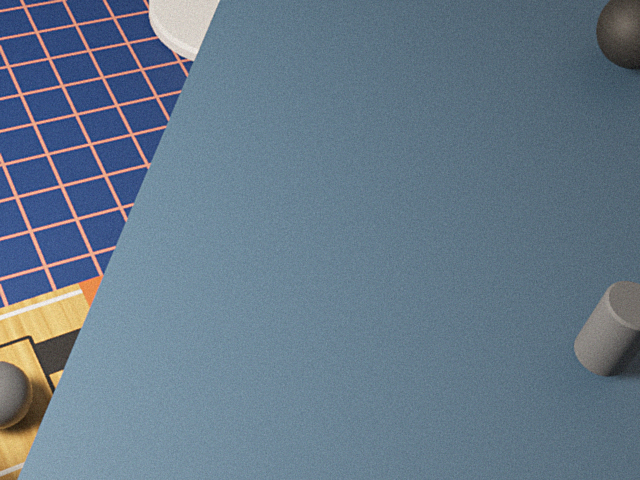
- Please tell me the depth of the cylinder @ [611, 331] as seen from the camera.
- 39 cm.
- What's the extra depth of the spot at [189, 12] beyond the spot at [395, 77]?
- 36 cm.
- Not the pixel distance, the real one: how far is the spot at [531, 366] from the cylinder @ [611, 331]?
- 4 cm.
